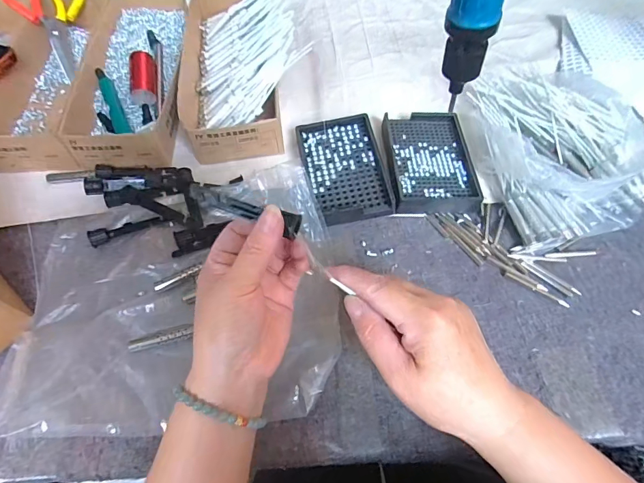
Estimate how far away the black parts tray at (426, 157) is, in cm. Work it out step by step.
Opposite edges: (387, 166), (473, 166)
True span ~ 9.9 cm
Apparent span = 473 - 387 = 86 px
Focal length ~ 390 px
Depth = focal length * true span / apparent span = 390 * 9.9 / 86 = 44.9 cm
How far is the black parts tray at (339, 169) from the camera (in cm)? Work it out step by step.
Opposite edges: (331, 120), (357, 220)
True span ~ 11.8 cm
Apparent span = sqrt((357 - 331)**2 + (220 - 120)**2) = 103 px
Depth = focal length * true span / apparent span = 390 * 11.8 / 103 = 44.7 cm
